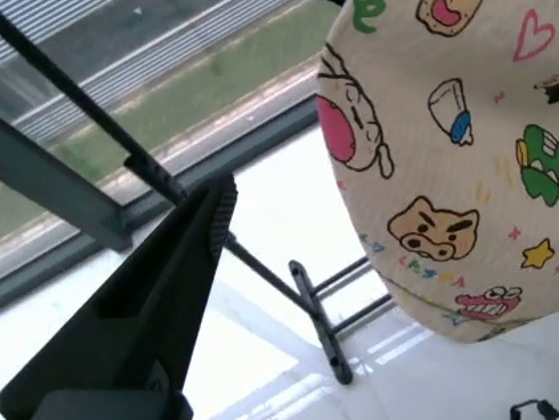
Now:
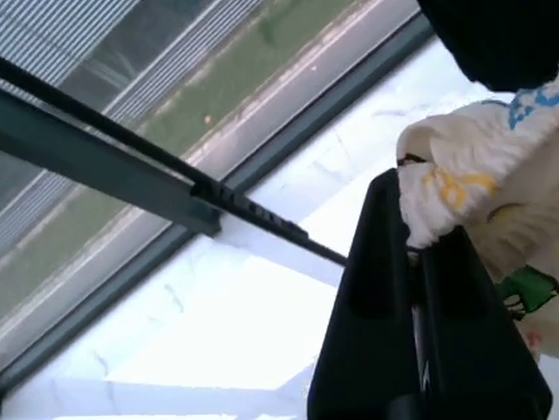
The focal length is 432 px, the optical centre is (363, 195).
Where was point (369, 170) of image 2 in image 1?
[293, 213]
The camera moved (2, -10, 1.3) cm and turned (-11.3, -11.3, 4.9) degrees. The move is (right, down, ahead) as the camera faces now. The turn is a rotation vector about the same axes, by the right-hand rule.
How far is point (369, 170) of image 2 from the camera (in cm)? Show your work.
In image 1: (293, 213)
Lens distortion: small
With the camera's turn undone = (293, 213) rotated by (11.3, 11.3, -4.9) degrees = (377, 130)
Parallax in y = 130 - 170 = -40 px
Pixels from centre = 130 - 195 = -65 px
Depth = (focal length * move down - pixels from centre * move ahead) / parallax = (432 * (-10) - (-65) * 1.3) / (-40) = (-4320 - (-84.5)) / (-40) = -4235.5 / (-40) = 105.9 cm
